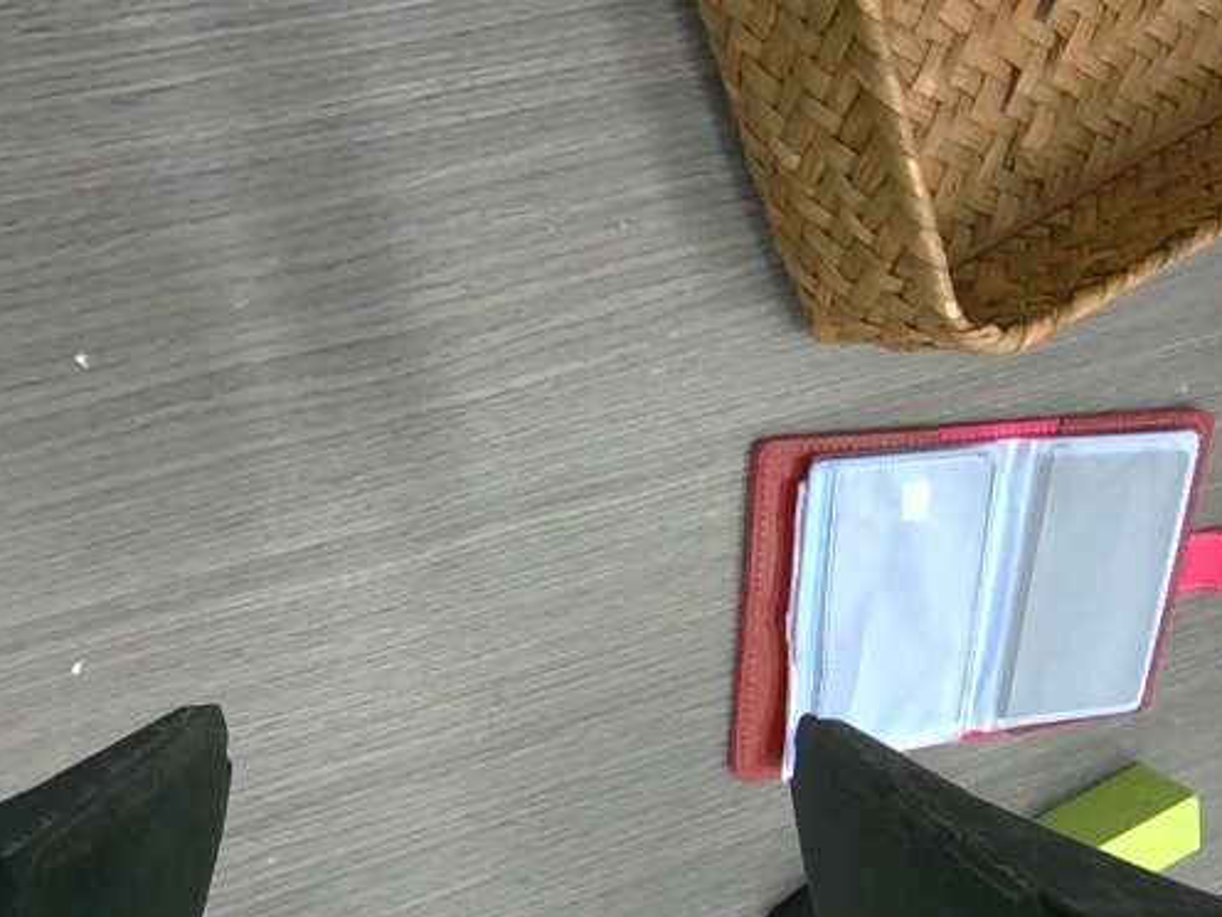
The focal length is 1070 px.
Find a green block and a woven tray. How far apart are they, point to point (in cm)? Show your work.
Green block: pixel (1129, 814), depth ≈ 36.1 cm
Woven tray: pixel (1006, 149), depth ≈ 28.2 cm
Difference in the image plane ≈ 20.9 cm
Depth difference = 36.1 - 28.2 = 7.9 cm
Straight-line distance = sqrt(difference in the image plane^2 + depth difference^2) = sqrt(20.9^2 + 7.9^2) = 22.3 cm
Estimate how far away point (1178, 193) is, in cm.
27.3
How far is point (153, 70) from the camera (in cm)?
21.8
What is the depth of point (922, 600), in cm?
31.7
